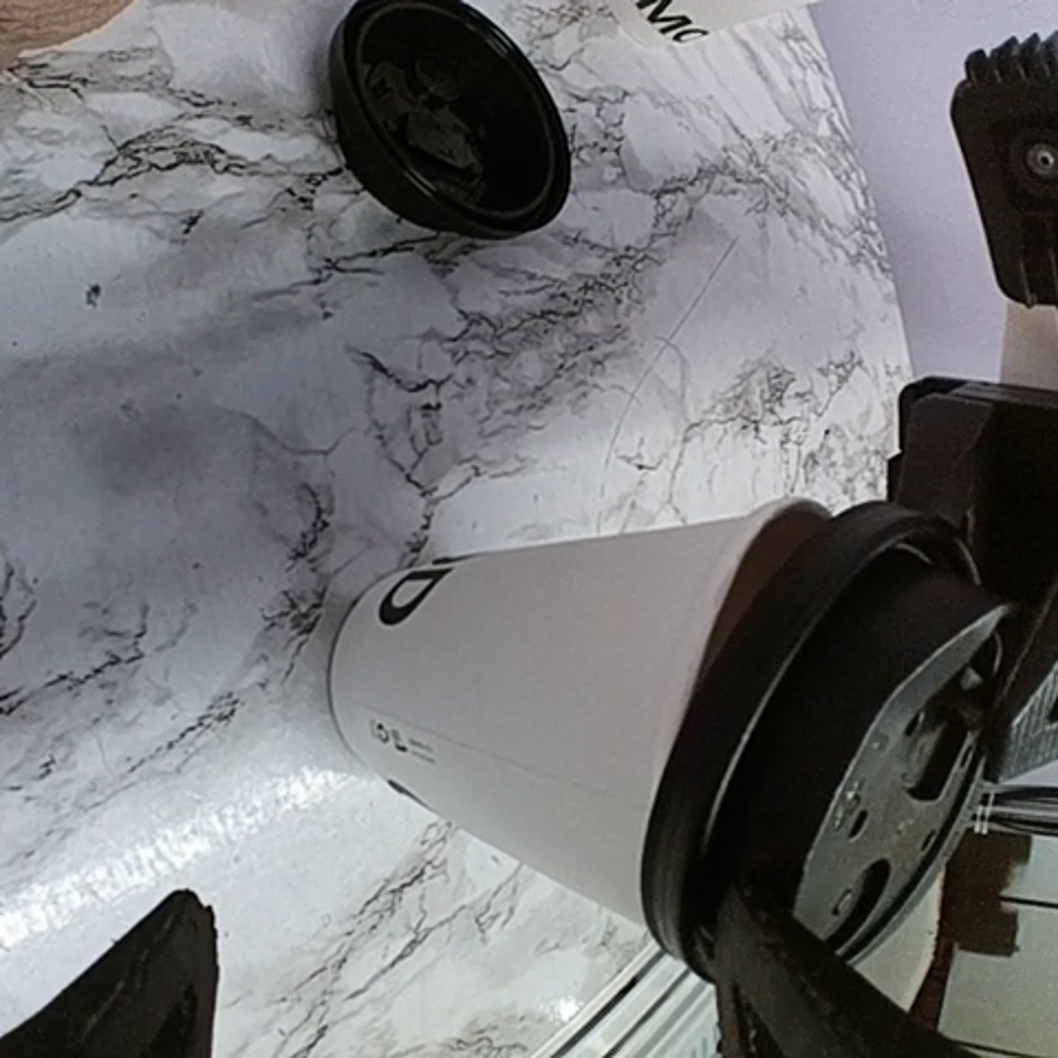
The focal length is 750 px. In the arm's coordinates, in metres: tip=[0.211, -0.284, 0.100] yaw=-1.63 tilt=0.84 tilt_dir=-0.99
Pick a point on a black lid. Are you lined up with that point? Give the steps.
Black lid: pixel (450, 131)
Going straight down, the gripper lands at: (202, 783)
Gap right in the image: about 0.077 m
Gap up in the image: about 0.189 m
Image right, in the arm's axes = (cos(yaw), sin(yaw)) = (cos(-1.63), sin(-1.63)) = (-0.059, -0.998)
Image up, in the arm's axes = (-sin(yaw), cos(yaw)) = (0.998, -0.059)
Move = gap right * image right + gap up * image up = 0.077 * (-0.059, -0.998) + 0.189 * (0.998, -0.059) = (0.184, -0.088) m
Target = tip + move = (0.211, -0.284) + (0.184, -0.088) = (0.395, -0.372) m
Length of the move = sqrt(0.184^2 + (-0.088)^2) = 0.204 m
Lined up (within 0.02 m)? 0.204 >= 0.02, so no
